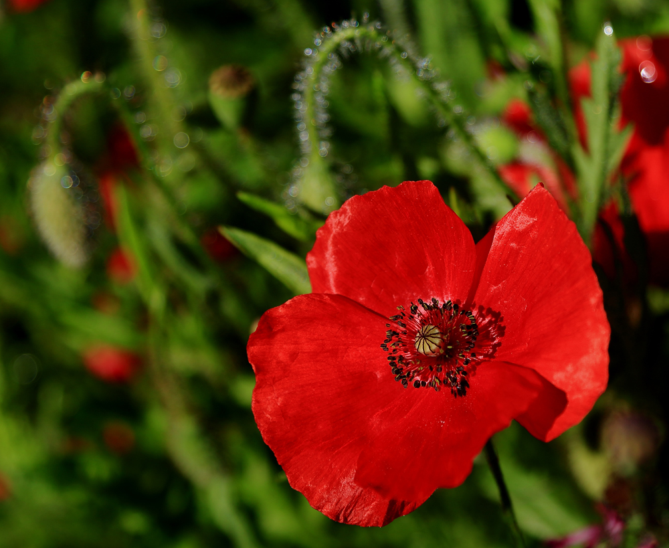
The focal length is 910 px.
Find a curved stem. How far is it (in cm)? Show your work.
Position in the image: (397, 59)
Edge pixels: (312, 53), (515, 193)
Apparent span = sqrt((515 - 312)^2 + (193 - 53)^2) = 247 px
Real span: about 4.7 cm
Depth = focal length * real span / apparent span = 910 * 4.7 / 247 = 17.3 cm
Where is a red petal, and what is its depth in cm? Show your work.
Position in the image: (368, 411)
Edge pixels: (256, 374), (558, 411)
Apparent span = sqrt((558 - 256)^2 + (411 - 374)^2) = 304 px
Real span: about 5.1 cm
Depth = focal length * real span / apparent span = 910 * 5.1 / 304 = 15.3 cm
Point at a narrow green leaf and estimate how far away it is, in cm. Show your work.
Position in the image: (599, 132)
Edge pixels: (587, 240), (609, 27)
Apparent span = sqrt((609 - 587)^2 + (240 - 27)^2) = 214 px
Real span: about 4.1 cm
Depth = focal length * real span / apparent span = 910 * 4.1 / 214 = 17.4 cm
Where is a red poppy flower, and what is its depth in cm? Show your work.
Position in the image: (424, 349)
Edge pixels: (271, 445), (585, 247)
Apparent span = sqrt((585 - 271)^2 + (445 - 247)^2) = 371 px
Real span: about 6.3 cm
Depth = focal length * real span / apparent span = 910 * 6.3 / 371 = 15.5 cm
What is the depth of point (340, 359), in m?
0.16
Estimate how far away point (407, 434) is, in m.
0.15
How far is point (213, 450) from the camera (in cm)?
25.2
